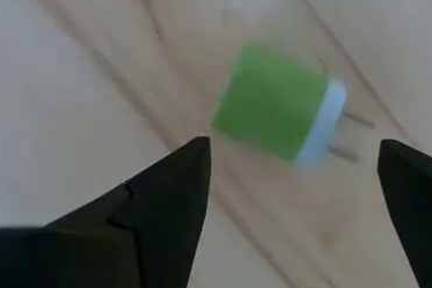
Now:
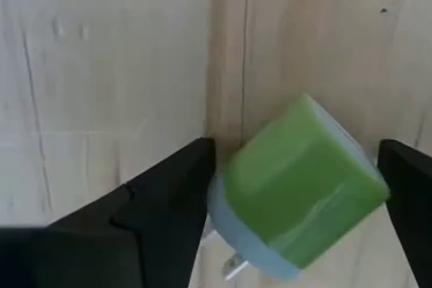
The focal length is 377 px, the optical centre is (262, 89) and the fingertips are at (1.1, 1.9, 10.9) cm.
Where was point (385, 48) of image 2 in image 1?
[244, 31]
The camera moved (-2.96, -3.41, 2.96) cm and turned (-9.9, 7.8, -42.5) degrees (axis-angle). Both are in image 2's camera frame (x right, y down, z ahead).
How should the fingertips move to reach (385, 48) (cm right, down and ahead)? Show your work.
Same point in image 1: (244, 31)
Lens distortion: small
With the camera's turn undone = (244, 31) rotated by (9.9, -7.8, 42.5) degrees = (265, -48)
Shift in x = 265 − 385 = -120 px
Pixels from centre = 265 − 262 = 3 px
Depth = (focal length × move right − pixels from centre × move ahead) / shift = (377 × (-2.96) − 3 × 2.96) / (-120) = (-1115.92 − 8.88) / (-120) = -1124.8 / (-120) = 9.4 cm
Right of the camera = (x − centre x) × depth / focal length = (385 − 262) × 9.4 / 377 = 3.1 cm
Down from the camera = (y − centre y) × depth / focal length = (48 − 89) × 9.4 / 377 = -1.0 cm
From the fingertips = (right, down, depth) − fingertips = (3.1, -1.0, 9.4) − (1.1, 1.9, 10.9) = (2.0, -2.9, -1.5) cm
If I closed now, would that point be between the fingertips? no
